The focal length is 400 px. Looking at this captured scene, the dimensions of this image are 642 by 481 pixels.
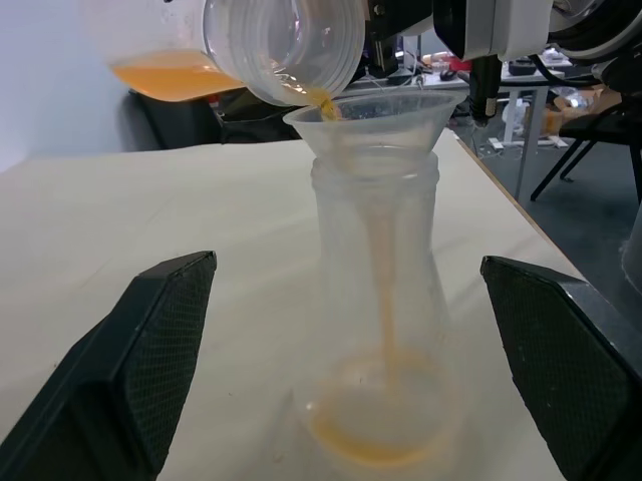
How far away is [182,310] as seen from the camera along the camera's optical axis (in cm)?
7.7

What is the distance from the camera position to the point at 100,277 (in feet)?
1.127

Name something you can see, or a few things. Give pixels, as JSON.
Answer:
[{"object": "bottle", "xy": [380, 332]}]

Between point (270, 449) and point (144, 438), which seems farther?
point (270, 449)

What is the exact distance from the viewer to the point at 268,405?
0.674 ft

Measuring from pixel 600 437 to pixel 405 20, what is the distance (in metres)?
0.172

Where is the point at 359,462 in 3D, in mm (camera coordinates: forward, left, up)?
(175, -17, -98)

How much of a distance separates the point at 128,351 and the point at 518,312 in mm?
77

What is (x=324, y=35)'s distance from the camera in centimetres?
15.6

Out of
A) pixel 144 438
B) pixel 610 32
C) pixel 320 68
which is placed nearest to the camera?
pixel 144 438

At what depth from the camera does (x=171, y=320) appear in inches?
2.82

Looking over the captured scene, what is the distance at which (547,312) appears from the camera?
2.94 inches

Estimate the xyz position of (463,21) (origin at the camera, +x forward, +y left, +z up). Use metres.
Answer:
(0.141, -0.051, 0.080)

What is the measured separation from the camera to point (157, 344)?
66 millimetres

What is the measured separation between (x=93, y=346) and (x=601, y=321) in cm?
8.1

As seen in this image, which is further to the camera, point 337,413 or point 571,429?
point 337,413

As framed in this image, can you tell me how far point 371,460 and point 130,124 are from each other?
938mm

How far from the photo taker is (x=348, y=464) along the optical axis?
175 millimetres
